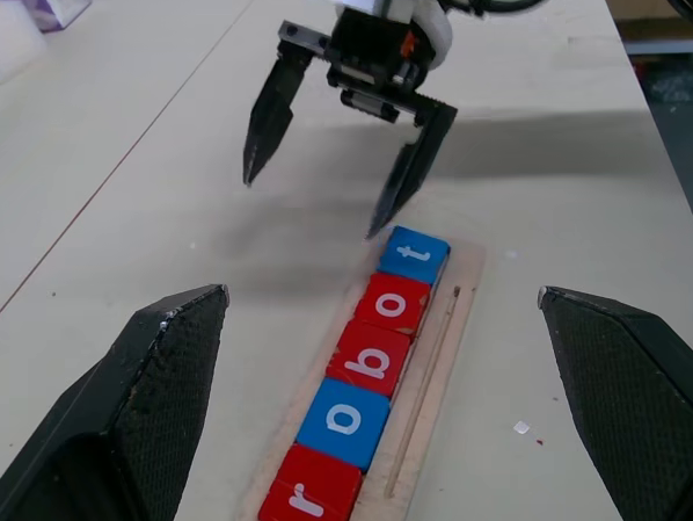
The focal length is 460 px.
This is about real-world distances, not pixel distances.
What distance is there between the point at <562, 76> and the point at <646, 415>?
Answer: about 13.6 inches
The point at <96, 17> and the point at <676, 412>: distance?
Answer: about 25.6 inches
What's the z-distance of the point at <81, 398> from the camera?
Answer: about 2.4 inches
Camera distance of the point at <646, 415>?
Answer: about 2.7 inches
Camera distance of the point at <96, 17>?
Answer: about 20.7 inches
